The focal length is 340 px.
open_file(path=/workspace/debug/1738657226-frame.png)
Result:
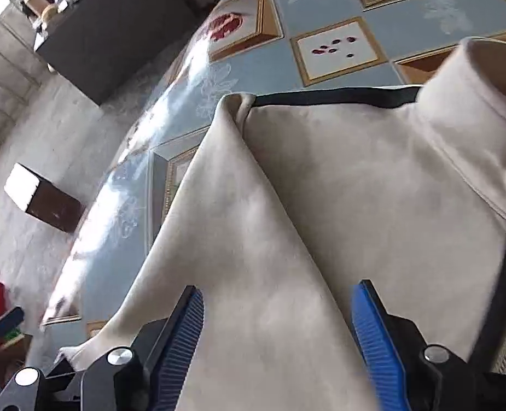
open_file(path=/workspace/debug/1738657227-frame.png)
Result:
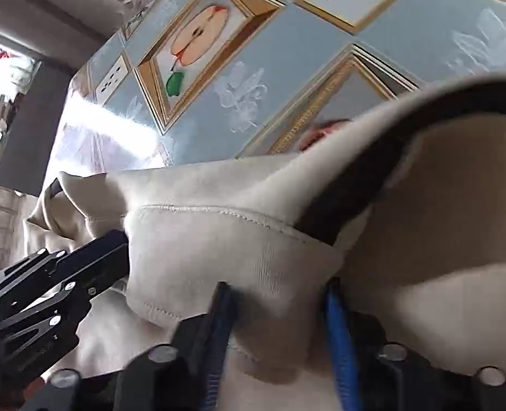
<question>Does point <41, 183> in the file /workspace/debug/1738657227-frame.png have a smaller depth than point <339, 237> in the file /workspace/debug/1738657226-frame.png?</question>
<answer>No.</answer>
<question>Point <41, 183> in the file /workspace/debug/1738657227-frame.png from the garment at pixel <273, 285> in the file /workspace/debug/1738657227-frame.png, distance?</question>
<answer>About 153.8 centimetres.</answer>
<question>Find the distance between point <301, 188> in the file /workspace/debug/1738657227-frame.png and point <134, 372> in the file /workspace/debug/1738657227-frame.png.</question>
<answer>About 7.7 centimetres.</answer>
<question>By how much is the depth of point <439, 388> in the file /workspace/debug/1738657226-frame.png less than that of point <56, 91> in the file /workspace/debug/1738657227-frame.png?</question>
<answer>114.2 centimetres.</answer>
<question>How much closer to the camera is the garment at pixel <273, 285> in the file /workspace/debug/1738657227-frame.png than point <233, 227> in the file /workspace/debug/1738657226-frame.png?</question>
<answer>8.6 centimetres.</answer>
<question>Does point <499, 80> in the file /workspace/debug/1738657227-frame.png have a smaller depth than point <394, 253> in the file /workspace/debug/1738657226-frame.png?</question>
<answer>Yes.</answer>
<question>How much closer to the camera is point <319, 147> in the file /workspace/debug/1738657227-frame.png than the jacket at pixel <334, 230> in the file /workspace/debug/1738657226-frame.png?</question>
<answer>6.1 centimetres.</answer>
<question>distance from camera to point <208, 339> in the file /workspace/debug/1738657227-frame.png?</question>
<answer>About 8.7 centimetres.</answer>
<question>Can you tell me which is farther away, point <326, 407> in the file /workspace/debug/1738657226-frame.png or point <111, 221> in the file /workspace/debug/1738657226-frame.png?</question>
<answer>Point <111, 221> in the file /workspace/debug/1738657226-frame.png.</answer>
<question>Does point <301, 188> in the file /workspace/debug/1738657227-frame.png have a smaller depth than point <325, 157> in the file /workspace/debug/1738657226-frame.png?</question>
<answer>Yes.</answer>
